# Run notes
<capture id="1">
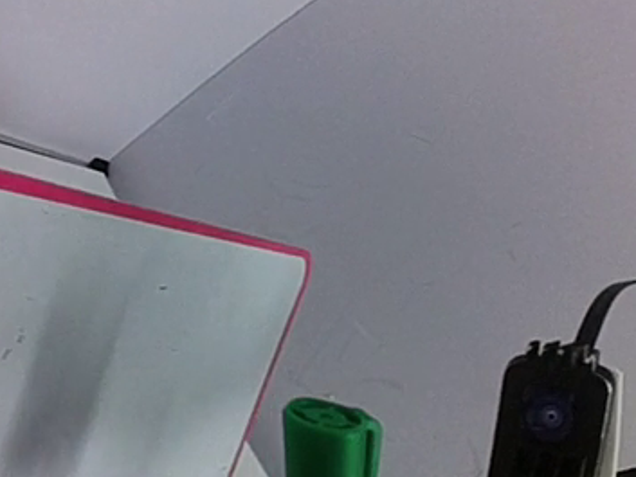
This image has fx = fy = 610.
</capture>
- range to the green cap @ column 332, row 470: 81 millimeters
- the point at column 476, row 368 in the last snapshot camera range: 676 millimeters
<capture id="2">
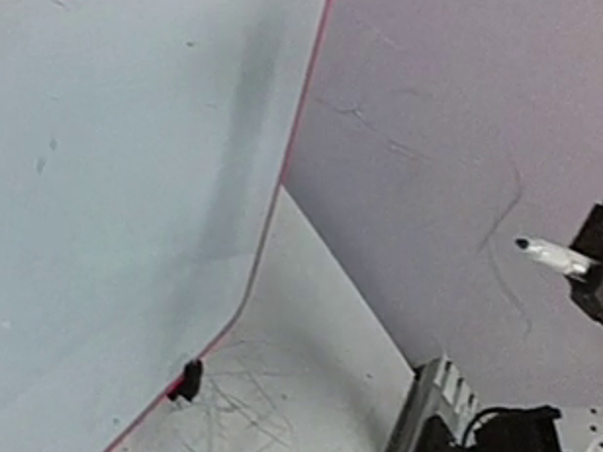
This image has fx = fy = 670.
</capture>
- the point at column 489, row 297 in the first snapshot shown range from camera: 680 millimeters
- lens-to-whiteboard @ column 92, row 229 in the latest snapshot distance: 250 millimeters
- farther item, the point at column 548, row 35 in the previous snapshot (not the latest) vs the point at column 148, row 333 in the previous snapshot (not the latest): The point at column 548, row 35 in the previous snapshot (not the latest)
